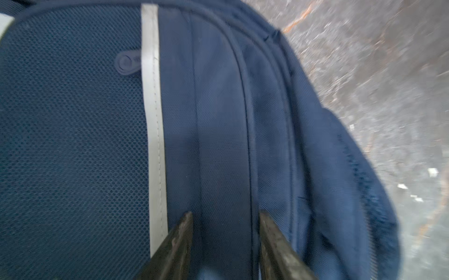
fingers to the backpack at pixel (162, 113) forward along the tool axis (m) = 0.02
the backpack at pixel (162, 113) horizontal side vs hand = left
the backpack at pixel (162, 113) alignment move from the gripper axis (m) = left by 0.03; up by 0.06
